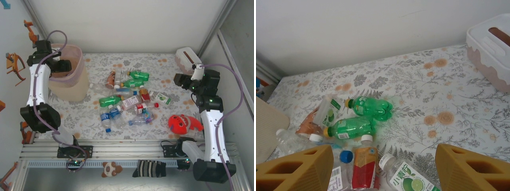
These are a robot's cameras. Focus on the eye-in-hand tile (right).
### Before grasping the lime-labelled bottle at pixel (406, 179), what lateral and vertical alignment move is needed (cm)?
Right: 4.8 cm, down: 22.2 cm

### am i left of the red-labelled bottle at pixel (363, 167)
No

### What distance is the red-labelled bottle at pixel (363, 167) from the camera at (cm)?
About 34.8 cm

### Would a 23 cm advance of the TCP along its approach vector fall short of the lime-labelled bottle at pixel (406, 179)?
No

